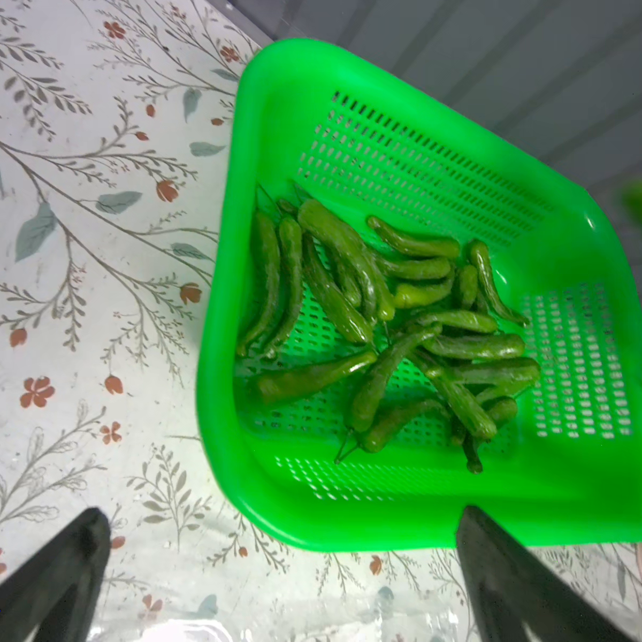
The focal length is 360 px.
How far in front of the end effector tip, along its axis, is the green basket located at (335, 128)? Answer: 9.0 inches
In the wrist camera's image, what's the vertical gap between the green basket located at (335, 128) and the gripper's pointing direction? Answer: 3.4 inches up
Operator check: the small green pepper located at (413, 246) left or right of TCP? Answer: Right
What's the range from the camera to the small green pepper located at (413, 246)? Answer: 12.8 inches
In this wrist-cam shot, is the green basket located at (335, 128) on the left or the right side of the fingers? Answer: Right
